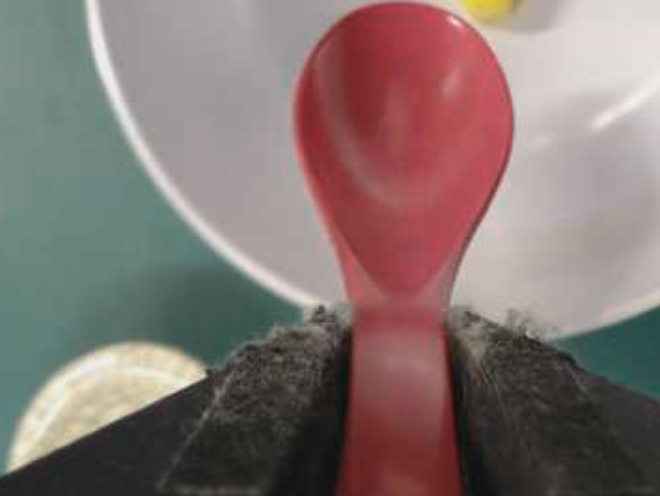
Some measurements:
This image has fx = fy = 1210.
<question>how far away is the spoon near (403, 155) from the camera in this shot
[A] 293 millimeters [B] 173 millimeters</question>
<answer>B</answer>
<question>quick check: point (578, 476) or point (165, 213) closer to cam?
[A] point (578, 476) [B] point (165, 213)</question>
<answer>A</answer>
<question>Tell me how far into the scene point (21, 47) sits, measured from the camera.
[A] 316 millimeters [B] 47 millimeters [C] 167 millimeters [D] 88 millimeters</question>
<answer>A</answer>
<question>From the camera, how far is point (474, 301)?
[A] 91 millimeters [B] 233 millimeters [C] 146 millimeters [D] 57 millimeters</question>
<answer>B</answer>
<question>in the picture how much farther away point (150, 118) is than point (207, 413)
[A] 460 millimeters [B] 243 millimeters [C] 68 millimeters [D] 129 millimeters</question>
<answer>D</answer>
